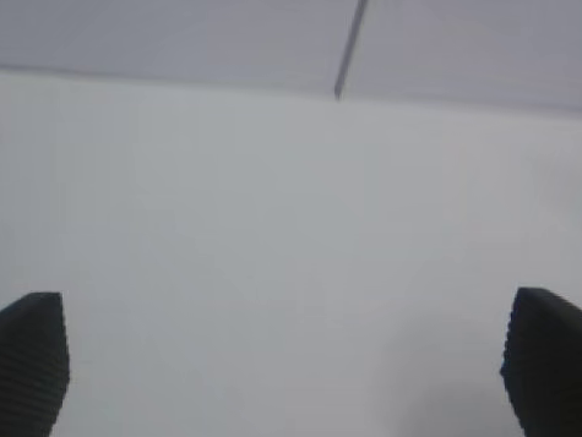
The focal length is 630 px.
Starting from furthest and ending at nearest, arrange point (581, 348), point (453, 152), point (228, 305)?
point (453, 152) → point (228, 305) → point (581, 348)

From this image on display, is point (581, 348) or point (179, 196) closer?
point (581, 348)

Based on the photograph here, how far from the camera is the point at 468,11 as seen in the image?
502mm

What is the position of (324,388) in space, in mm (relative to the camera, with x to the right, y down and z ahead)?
(21, 107, 406)

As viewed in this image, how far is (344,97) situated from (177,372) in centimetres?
28.9

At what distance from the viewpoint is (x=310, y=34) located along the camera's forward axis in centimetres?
51.2

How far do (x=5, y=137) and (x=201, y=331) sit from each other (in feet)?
0.70

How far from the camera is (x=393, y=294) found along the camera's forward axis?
1.473ft

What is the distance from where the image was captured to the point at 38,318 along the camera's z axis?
11.0 cm

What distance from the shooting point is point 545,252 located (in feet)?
1.61

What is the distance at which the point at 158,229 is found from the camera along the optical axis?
448mm

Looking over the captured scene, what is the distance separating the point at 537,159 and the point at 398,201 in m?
0.14

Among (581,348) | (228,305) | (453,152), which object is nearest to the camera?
(581,348)

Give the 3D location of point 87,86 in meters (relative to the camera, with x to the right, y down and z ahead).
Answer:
(-0.167, -0.109, 0.517)

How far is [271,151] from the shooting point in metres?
0.51

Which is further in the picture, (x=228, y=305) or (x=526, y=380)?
(x=228, y=305)

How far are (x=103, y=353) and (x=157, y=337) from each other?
0.109 feet

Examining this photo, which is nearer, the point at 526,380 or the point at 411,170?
the point at 526,380

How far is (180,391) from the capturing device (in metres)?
0.39

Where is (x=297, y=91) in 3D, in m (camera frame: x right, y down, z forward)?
(0.005, -0.114, 0.558)

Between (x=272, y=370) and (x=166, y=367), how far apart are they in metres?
0.07

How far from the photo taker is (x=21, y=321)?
0.344ft
